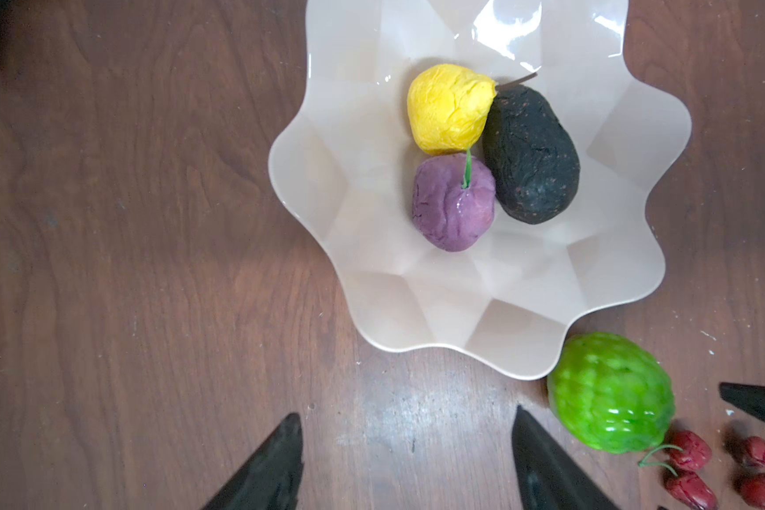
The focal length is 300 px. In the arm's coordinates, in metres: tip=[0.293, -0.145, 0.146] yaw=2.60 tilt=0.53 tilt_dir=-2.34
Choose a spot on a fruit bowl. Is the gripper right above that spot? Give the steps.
Fruit bowl: at (382, 302)
Spot straight below the gripper: (384, 333)
Gap right in the picture ≈ -0.004 m
Gap up in the picture ≈ 0.028 m
Picture right, in the arm's axes = (cos(yaw), sin(yaw)) = (cos(2.60), sin(2.60)) = (-0.857, 0.516)
Picture up, in the arm's axes = (-sin(yaw), cos(yaw)) = (-0.516, -0.857)
Move = gap right × picture right + gap up × picture up = -0.004 × (-0.857, 0.516) + 0.028 × (-0.516, -0.857) = (-0.011, -0.026) m
New position = tip + move = (0.293, -0.145) + (-0.011, -0.026) = (0.282, -0.171) m
Distance to move = √((-0.011)² + (-0.026)²) = 0.028 m
Lined up (within 0.02 m)? 0.028 ≥ 0.02, so no
